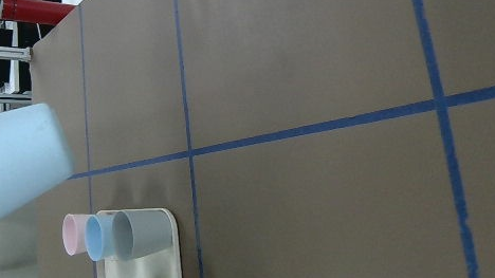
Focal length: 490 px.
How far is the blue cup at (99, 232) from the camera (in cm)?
80.2
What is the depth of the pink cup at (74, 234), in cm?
89.8
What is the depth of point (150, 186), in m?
0.85
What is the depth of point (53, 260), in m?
1.25
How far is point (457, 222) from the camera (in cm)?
41.9
